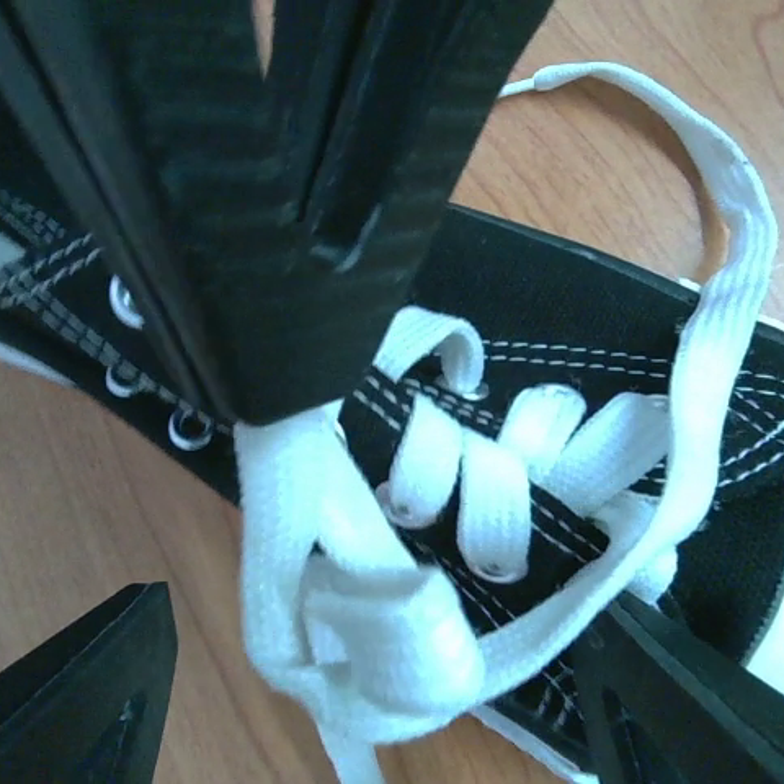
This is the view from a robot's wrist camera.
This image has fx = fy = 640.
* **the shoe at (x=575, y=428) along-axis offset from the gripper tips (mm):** 20
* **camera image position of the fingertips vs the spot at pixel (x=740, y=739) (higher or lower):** higher
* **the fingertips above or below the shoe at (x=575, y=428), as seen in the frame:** below
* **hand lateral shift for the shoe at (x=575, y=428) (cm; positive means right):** +3.2
